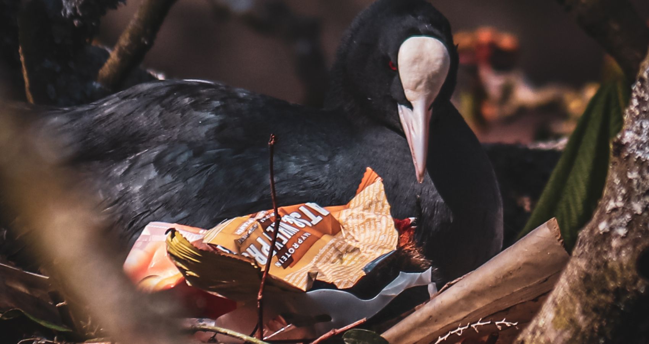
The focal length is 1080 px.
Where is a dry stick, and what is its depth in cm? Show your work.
Location: (272, 241)
Opposite edges: (261, 337), (274, 136)
Apparent size = sqrt((274 - 261)^2 + (337 - 136)^2) = 201 px
True size: about 7.7 cm
Depth = focal length * true size / apparent size = 1080 * 7.7 / 201 = 41.4 cm
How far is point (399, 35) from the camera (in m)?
0.537
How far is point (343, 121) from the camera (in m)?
0.577
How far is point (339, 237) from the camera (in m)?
0.477
